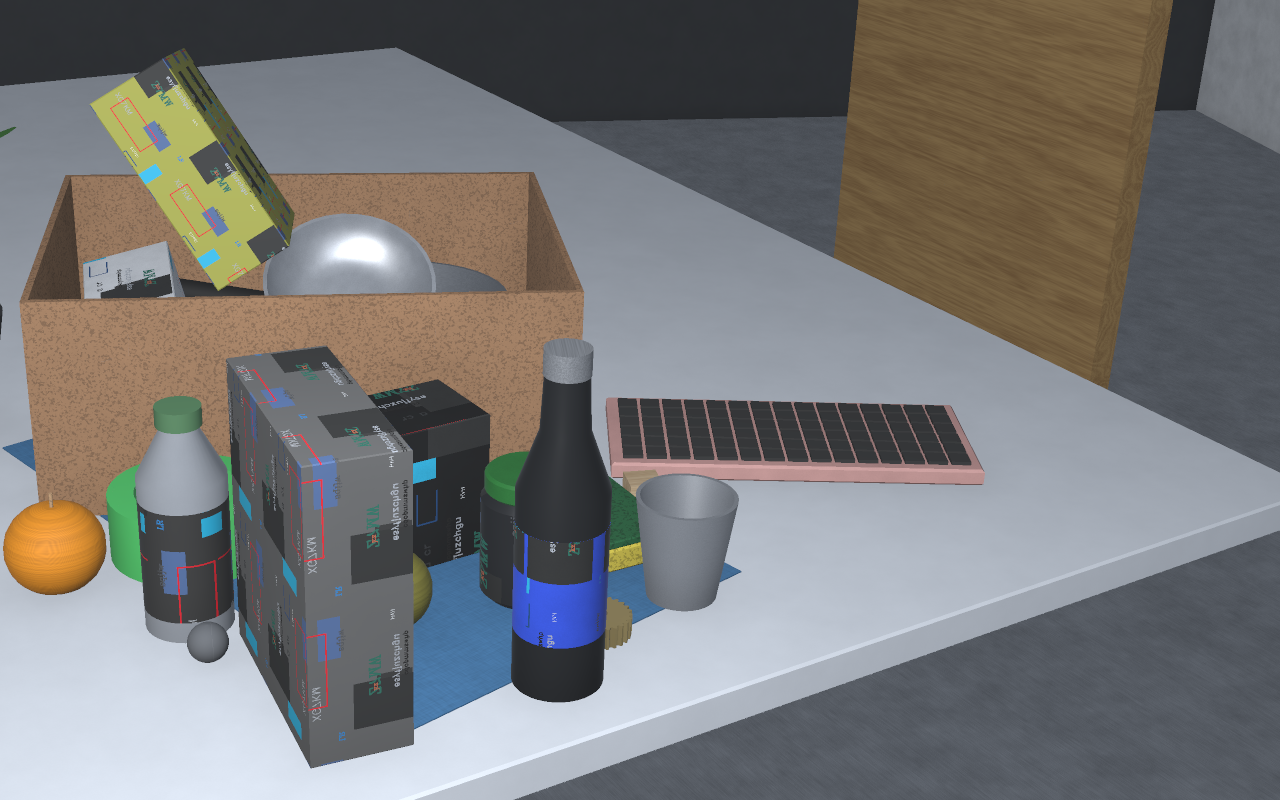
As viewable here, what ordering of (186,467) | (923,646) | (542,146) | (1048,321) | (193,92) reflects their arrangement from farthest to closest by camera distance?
(1048,321), (542,146), (193,92), (923,646), (186,467)

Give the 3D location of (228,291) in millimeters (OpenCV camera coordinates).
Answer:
(-336, -89, 1476)

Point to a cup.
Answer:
[683, 543]

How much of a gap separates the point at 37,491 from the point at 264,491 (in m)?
0.38

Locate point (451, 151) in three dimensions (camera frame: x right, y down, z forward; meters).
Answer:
(-0.234, -0.309, 2.247)

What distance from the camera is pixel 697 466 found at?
1.44 meters

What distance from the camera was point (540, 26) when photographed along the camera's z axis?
4703 millimetres

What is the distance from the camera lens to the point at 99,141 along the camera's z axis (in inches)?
87.15

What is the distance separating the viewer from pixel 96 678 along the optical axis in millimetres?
1147

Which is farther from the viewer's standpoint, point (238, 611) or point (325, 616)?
point (238, 611)

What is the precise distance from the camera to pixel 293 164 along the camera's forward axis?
2.17 m

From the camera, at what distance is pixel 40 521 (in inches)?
47.59

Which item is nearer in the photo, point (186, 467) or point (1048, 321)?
point (186, 467)

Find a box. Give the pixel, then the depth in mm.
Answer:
[323,551], 1014 mm

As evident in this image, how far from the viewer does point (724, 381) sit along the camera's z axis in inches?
64.14

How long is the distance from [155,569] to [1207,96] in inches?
180.50

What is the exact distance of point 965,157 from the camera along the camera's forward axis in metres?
3.42

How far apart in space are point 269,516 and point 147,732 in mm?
156

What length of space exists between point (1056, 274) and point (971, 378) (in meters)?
1.69
